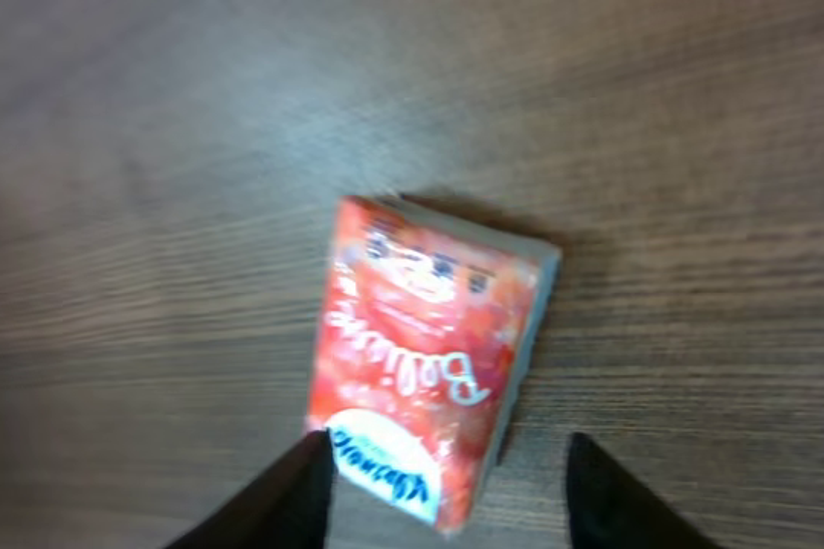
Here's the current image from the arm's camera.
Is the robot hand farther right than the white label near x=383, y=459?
yes
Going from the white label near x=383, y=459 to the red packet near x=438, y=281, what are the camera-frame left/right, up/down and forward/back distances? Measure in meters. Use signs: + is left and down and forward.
(-0.014, -0.045, -0.015)
